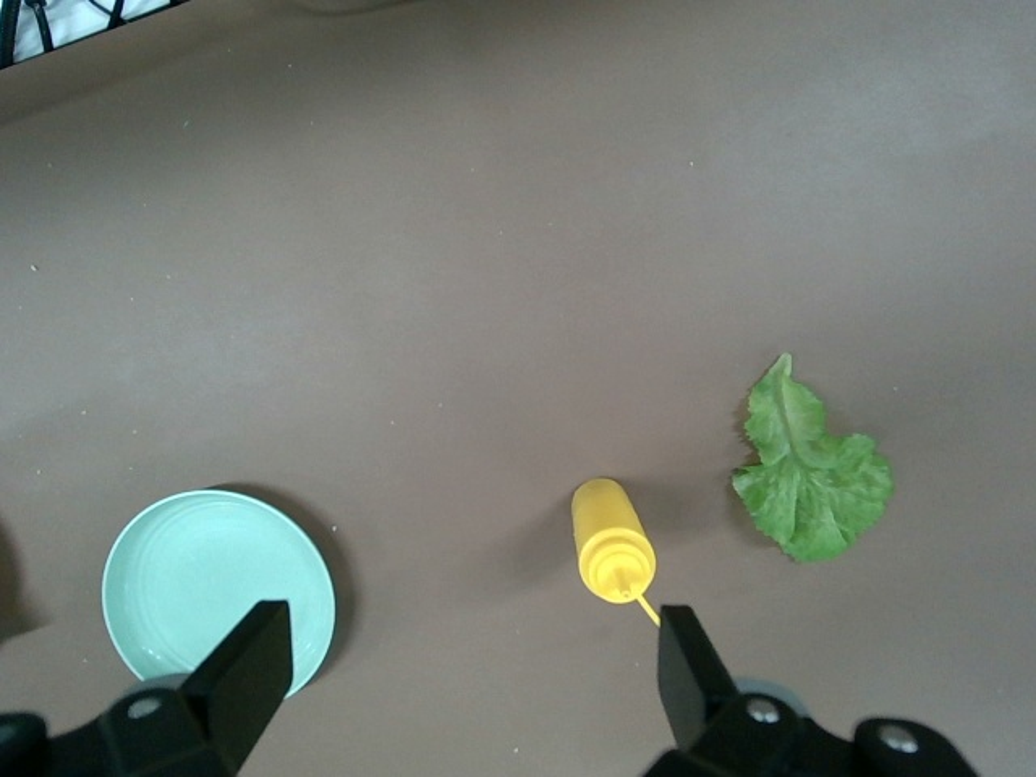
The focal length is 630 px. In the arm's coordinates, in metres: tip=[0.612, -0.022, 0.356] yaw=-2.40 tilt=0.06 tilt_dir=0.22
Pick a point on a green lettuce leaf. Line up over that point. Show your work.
Green lettuce leaf: pixel (818, 489)
Going straight down, the gripper lands at: (526, 425)
Error right in the picture ≈ 0.237 m
Error up in the picture ≈ -0.053 m
Picture right, in the arm's axes = (cos(yaw), sin(yaw)) = (cos(-2.40), sin(-2.40)) = (-0.737, -0.675)
Picture up, in the arm's axes = (-sin(yaw), cos(yaw)) = (0.675, -0.737)
Move = error right × picture right + error up × picture up = 0.237 × (-0.737, -0.675) + (-0.053) × (0.675, -0.737) = (-0.210, -0.121) m
Target = tip + move = (0.612, -0.022) + (-0.210, -0.121) = (0.402, -0.143) m
Length of the move = √((-0.210)² + (-0.121)²) = 0.242 m
Already lined up (within 0.02 m)? 0.242 ≥ 0.02, so no
